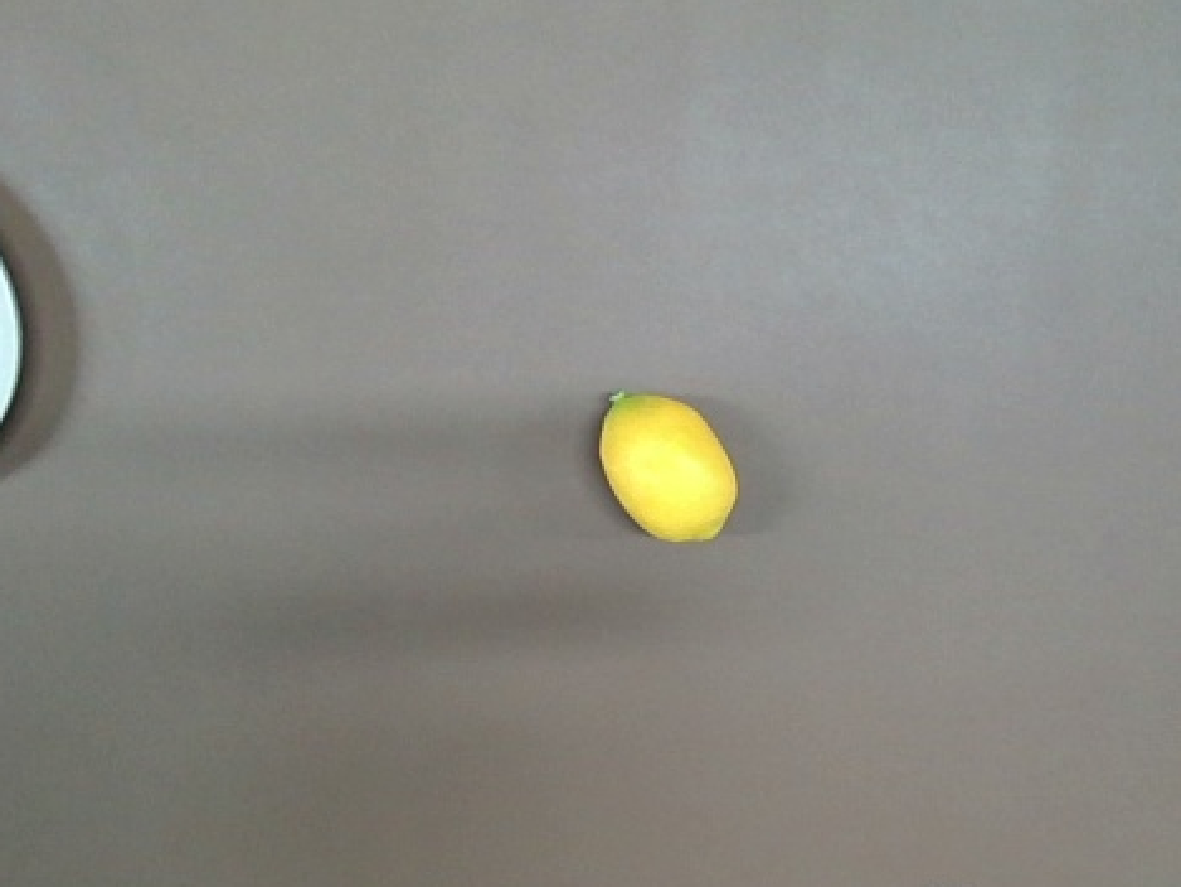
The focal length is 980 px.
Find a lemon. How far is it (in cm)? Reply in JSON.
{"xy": [668, 472], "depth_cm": 51.2}
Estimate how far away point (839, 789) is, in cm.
60.7
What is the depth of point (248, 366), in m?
0.544
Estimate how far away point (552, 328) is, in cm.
54.1
